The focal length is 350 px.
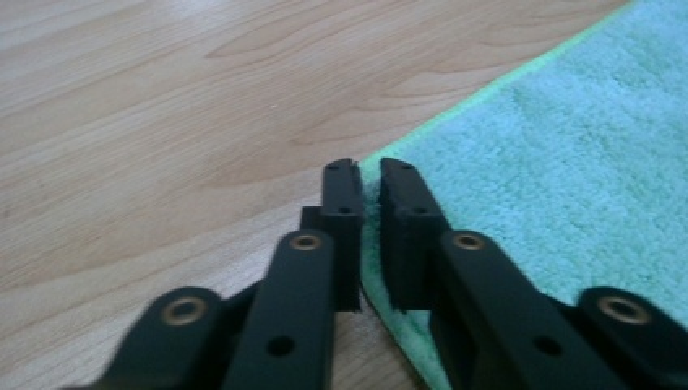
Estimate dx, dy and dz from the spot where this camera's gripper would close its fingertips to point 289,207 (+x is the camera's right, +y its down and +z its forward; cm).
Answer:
(-2.8, -0.3, 0.1)

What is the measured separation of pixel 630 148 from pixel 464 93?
56 millimetres

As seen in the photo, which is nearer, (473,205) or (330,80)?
(473,205)

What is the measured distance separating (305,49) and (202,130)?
0.177 ft

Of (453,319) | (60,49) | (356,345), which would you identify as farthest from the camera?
(60,49)

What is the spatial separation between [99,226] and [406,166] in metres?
0.096

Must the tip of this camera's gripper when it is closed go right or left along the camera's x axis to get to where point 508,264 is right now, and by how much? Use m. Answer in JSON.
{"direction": "right", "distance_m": 0.020}

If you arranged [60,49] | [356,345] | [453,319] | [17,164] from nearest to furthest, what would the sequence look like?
[453,319], [356,345], [17,164], [60,49]

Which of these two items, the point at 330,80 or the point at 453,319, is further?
the point at 330,80

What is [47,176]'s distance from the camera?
116mm

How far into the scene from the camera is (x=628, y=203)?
0.101m

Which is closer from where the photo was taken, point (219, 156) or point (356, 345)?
point (356, 345)

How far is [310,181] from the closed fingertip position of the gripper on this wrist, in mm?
24

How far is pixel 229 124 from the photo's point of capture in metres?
0.127

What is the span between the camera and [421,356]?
0.085 meters

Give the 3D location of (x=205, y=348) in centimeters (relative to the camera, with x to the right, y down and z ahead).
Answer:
(-2.1, 2.4, 5.4)

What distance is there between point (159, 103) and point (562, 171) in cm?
13.9

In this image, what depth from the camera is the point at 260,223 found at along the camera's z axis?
0.110 m

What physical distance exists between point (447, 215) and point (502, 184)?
20 millimetres

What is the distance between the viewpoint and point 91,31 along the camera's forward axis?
0.146 meters

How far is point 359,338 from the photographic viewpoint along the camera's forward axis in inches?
3.80

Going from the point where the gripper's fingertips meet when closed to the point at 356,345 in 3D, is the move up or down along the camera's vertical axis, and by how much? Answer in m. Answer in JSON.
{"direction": "down", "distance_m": 0.035}

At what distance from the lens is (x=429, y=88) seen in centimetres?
13.6

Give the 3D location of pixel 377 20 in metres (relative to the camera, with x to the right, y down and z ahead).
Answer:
(0.015, -0.076, 0.153)

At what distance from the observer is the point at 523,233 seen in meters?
0.097

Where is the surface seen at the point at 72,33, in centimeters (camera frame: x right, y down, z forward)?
(-11.2, -6.7, 14.5)

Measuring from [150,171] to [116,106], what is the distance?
0.033 metres
